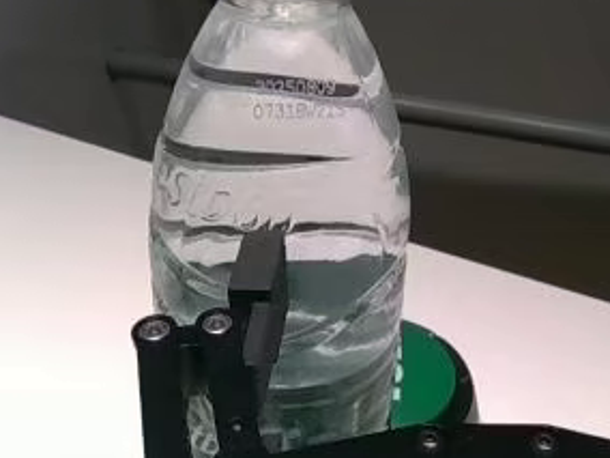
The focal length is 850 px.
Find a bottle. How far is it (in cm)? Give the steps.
Pixel: (280, 211)
Edges: (153, 158), (404, 158)
Size in pixels = 404 − 153 = 251 px
Actual size ≈ 5.6 cm
Distance from the camera = focal length × actual size ÷ size in pixels = 850 × 5.6 ÷ 251 = 19.0 cm
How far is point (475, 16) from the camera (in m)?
0.82
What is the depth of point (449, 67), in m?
0.86
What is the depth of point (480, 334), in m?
0.40
